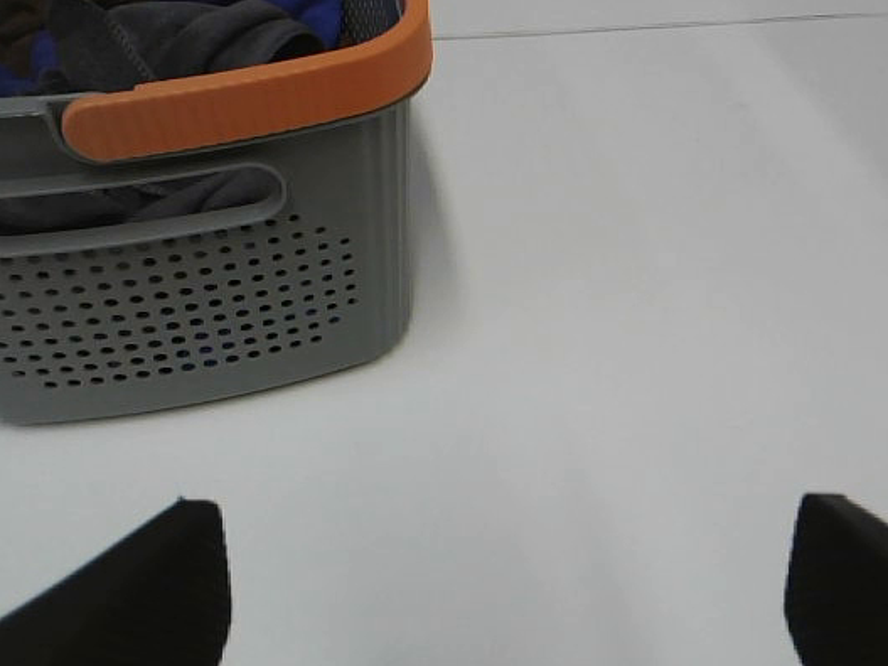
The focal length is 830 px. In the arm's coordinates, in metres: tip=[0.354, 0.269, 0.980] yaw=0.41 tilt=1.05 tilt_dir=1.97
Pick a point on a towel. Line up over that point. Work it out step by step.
Towel: pixel (199, 41)
Spot straight below the gripper: below the picture
Offset right in the picture ≈ -0.163 m
Offset up in the picture ≈ 0.365 m
Picture right, in the arm's axes = (cos(yaw), sin(yaw)) = (cos(0.41), sin(0.41)) = (0.917, 0.399)
Picture up, in the arm's axes = (-sin(yaw), cos(yaw)) = (-0.399, 0.917)
Move = offset right · picture right + offset up · picture up = -0.163 · (0.917, 0.399) + 0.365 · (-0.399, 0.917) = (-0.295, 0.270) m
Target = tip + move = (0.354, 0.269) + (-0.295, 0.270) = (0.059, 0.539) m
Distance to move = √((-0.295)² + 0.270²) = 0.400 m
Lined up before the move (within 0.02 m)? 0.400 ≥ 0.02, so no
